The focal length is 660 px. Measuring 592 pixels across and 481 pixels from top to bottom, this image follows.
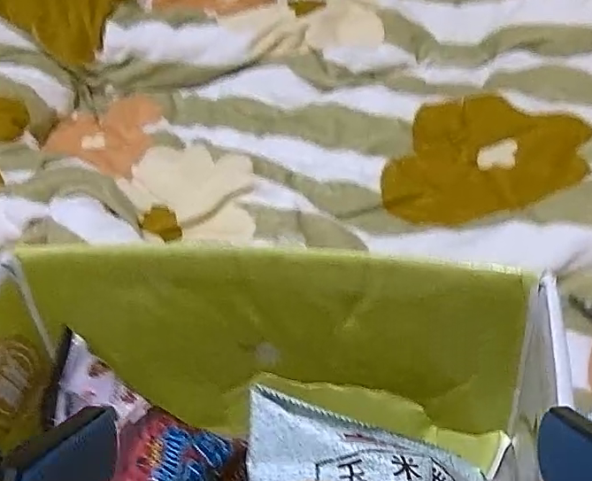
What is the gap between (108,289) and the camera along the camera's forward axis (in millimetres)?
295

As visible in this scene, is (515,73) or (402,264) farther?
(515,73)

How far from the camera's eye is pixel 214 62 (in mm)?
944

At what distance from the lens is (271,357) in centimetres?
30.4

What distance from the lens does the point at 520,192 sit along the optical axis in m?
0.669

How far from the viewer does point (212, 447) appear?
0.895 feet

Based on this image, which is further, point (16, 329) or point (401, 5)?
point (401, 5)

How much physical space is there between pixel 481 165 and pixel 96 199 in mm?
440

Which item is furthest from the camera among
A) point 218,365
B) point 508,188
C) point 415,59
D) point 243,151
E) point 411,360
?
point 415,59

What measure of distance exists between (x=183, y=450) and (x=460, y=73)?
2.382 feet

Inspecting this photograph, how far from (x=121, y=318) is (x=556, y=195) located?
48.9cm

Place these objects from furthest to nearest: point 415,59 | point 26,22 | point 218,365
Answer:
point 26,22
point 415,59
point 218,365

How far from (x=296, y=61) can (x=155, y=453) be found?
737 mm

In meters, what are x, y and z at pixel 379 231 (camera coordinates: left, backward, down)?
(-0.087, -0.689, -0.010)

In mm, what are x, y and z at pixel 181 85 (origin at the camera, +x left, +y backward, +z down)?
(171, -963, -232)

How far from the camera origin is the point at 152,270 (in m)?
0.285

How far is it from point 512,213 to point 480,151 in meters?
0.119

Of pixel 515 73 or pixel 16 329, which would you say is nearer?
pixel 16 329

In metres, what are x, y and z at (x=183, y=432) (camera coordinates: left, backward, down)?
(0.048, -0.266, 0.080)

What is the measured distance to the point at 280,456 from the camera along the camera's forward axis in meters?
0.255

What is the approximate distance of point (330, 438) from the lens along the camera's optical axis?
252mm

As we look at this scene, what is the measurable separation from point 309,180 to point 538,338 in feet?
1.776

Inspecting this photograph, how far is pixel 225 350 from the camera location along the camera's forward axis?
30.6cm
